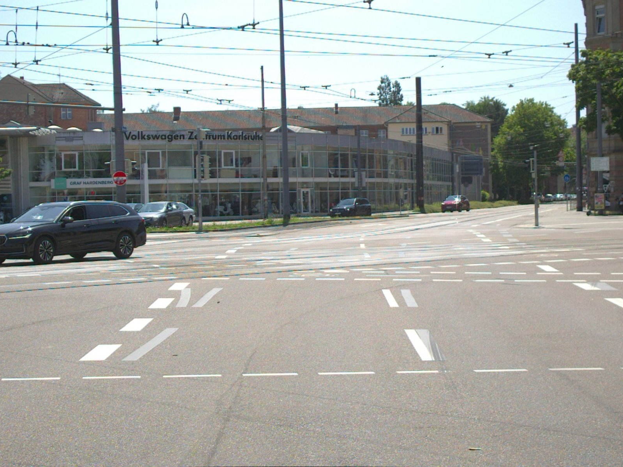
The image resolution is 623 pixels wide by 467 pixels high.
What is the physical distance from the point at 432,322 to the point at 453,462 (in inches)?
360

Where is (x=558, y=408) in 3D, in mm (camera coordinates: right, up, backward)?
(1875, -1314, -10156)

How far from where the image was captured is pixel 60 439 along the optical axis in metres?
8.72

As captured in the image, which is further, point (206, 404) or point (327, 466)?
point (206, 404)

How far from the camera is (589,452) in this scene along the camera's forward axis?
8259mm

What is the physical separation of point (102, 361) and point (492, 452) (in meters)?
5.78

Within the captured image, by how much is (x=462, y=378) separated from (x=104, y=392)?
3.16 metres

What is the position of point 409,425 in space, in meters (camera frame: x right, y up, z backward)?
(0.67, -1.31, -9.18)

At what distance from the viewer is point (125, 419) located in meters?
9.52

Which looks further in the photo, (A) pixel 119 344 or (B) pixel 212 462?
(A) pixel 119 344

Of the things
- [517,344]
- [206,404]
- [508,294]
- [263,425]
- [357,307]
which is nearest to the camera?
[263,425]

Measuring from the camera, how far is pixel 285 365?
41.7 ft

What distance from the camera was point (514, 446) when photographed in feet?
28.1

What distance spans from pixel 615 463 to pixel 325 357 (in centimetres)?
566

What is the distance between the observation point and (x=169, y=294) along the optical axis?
2098 centimetres

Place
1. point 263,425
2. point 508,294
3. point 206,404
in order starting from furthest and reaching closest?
point 508,294, point 206,404, point 263,425

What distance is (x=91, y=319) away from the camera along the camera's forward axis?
17.4m

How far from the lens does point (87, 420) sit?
942 cm

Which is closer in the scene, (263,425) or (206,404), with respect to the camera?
(263,425)

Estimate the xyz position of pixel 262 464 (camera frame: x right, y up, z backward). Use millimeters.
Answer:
(-286, -1349, -7829)

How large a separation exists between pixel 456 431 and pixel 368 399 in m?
1.57

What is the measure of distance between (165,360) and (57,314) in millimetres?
5251

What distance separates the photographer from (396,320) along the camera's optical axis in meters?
17.1
